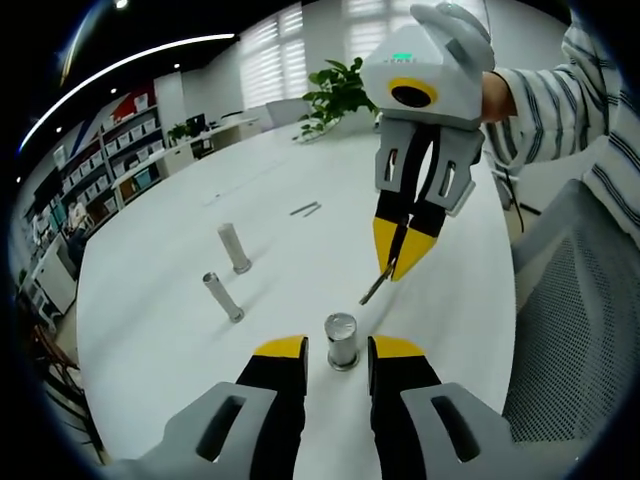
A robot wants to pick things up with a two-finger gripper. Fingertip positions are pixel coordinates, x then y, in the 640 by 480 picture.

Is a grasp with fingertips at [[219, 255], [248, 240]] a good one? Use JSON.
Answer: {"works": true}

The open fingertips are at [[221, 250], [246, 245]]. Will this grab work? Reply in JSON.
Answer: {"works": true}

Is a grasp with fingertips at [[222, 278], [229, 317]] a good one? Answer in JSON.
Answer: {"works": true}

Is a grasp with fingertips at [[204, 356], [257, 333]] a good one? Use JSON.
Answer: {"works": false, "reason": "misses"}

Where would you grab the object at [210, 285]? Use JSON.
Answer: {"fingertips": [[209, 308], [237, 287]]}

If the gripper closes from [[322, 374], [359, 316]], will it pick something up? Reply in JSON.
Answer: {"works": true}

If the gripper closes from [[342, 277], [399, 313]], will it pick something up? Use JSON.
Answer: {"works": false, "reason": "misses"}

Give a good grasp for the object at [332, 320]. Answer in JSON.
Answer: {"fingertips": [[313, 346], [370, 341]]}

